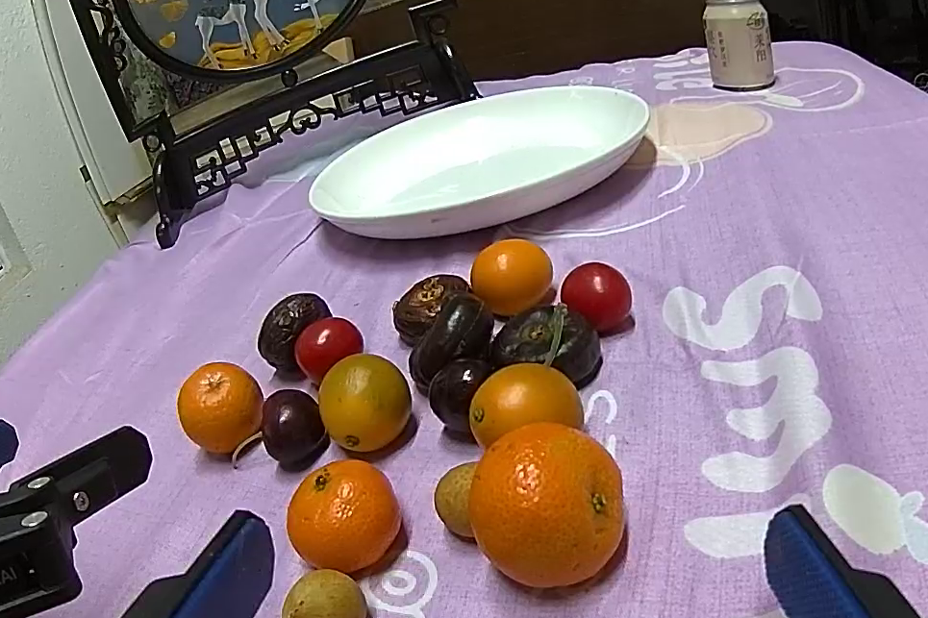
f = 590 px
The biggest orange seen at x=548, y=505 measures 4cm across.
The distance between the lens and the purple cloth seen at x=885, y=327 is 20cm.
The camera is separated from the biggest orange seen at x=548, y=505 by 14cm.
